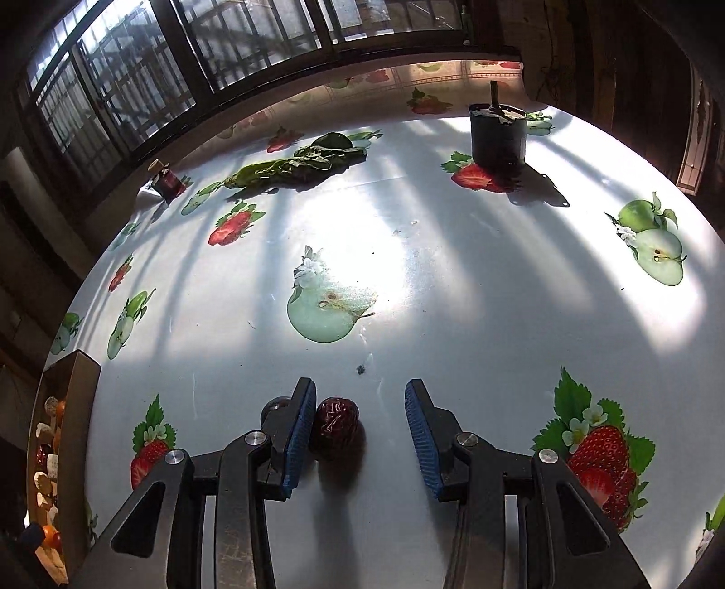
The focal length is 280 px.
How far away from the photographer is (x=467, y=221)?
0.19 m

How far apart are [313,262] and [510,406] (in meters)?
0.16

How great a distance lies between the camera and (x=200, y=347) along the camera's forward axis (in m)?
0.18

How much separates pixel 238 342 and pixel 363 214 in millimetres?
140

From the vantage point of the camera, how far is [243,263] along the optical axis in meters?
0.23

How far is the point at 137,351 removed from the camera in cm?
20.4

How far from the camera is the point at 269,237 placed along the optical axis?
0.775ft

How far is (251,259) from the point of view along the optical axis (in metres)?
0.22

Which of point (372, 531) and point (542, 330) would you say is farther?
point (542, 330)

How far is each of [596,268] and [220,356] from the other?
0.26 meters

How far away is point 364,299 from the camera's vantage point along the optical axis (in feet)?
0.55

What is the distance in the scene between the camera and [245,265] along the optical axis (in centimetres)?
22.2

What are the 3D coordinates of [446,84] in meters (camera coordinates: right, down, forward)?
(0.153, -0.397, 0.344)

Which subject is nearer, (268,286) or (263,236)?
(268,286)

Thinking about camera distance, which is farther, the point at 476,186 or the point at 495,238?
the point at 476,186

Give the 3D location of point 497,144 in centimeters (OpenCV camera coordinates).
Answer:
(12.8, -15.4, 19.8)

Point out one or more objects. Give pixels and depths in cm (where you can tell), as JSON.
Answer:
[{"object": "tray", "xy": [86, 407]}, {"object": "dark cup", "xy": [498, 135], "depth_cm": 19.0}, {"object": "small jar", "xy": [166, 181], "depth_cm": 44.5}, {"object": "wrinkled red date", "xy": [337, 428], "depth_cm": 11.2}, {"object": "dark round plum", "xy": [274, 405]}, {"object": "table", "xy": [453, 281], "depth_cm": 15.9}]

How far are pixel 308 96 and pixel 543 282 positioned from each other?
0.50 metres
